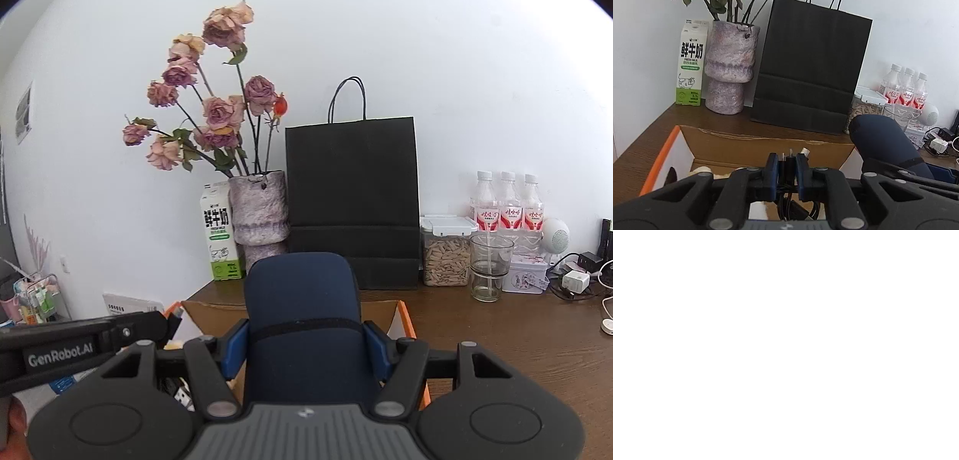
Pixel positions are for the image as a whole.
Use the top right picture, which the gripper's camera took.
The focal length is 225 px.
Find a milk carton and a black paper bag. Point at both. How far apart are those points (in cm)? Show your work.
Milk carton: at (692, 67), depth ≈ 55.4 cm
Black paper bag: at (810, 71), depth ≈ 56.1 cm
Offset across the image ≈ 31.2 cm
Depth offset = 56.1 − 55.4 = 0.7 cm
Total distance = √(offset across the image² + depth offset²) = √(31.2² + 0.7²) = 31.2 cm
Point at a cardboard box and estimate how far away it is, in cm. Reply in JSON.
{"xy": [759, 143], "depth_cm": 37.8}
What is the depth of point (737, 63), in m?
0.533
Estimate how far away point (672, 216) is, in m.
0.057
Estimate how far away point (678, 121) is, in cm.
49.4
